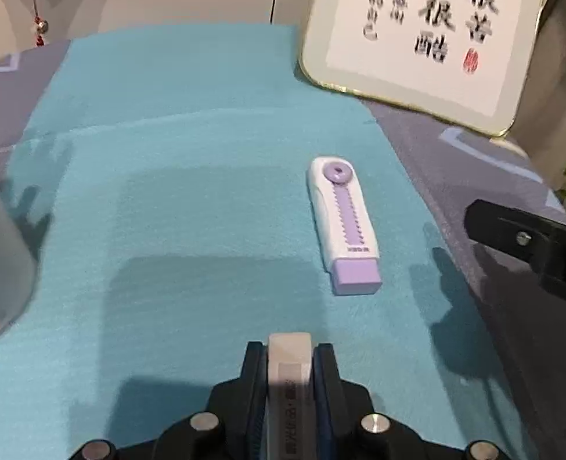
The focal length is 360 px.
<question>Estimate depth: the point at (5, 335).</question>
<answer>Approx. 116 mm.</answer>
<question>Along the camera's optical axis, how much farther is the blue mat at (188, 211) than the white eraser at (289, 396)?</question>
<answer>Approx. 62 mm.</answer>
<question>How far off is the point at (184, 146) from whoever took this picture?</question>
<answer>Approx. 198 mm.</answer>
